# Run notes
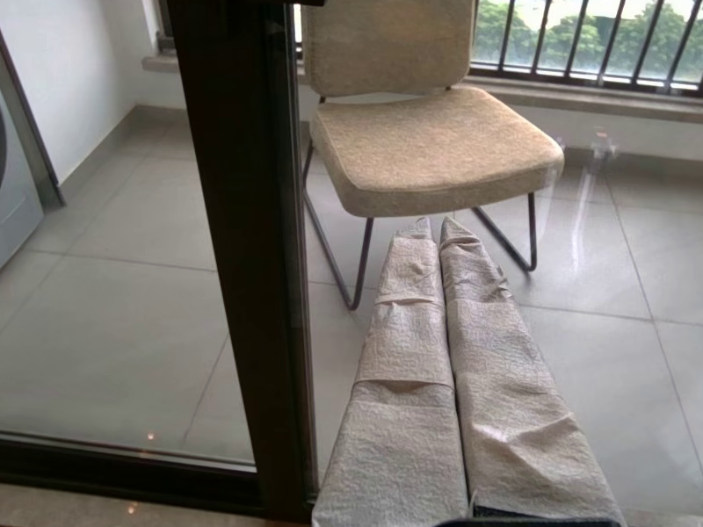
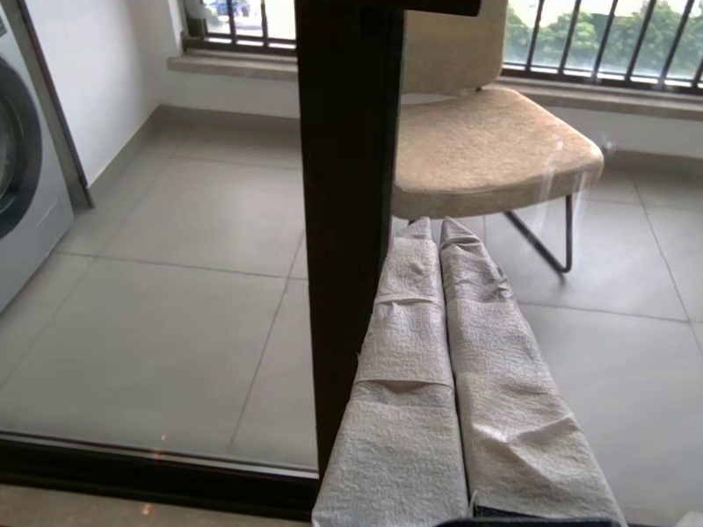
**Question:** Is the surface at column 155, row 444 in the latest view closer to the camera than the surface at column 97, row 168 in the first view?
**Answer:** Yes

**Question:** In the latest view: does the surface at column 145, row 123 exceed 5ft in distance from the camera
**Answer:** Yes

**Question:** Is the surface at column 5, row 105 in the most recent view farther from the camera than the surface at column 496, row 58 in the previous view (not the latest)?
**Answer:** No

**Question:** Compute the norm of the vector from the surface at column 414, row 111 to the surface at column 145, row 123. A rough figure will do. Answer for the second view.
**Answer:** About 4ft

